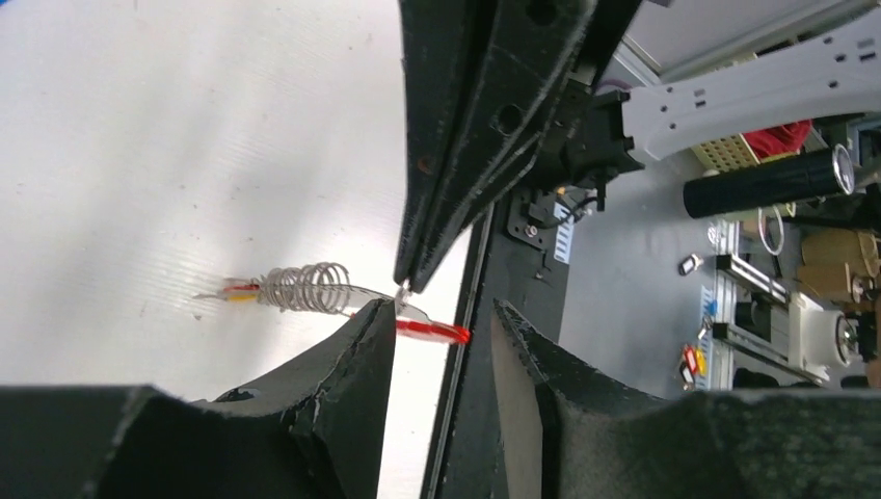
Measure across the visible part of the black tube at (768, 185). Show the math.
Actual span ≈ 6.2 cm
Opposite edges: (765, 164), (771, 205)
Apparent span = √((771 - 765)² + (205 - 164)²) = 41 px
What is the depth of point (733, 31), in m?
0.649
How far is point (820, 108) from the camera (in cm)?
34.4
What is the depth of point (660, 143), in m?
0.426
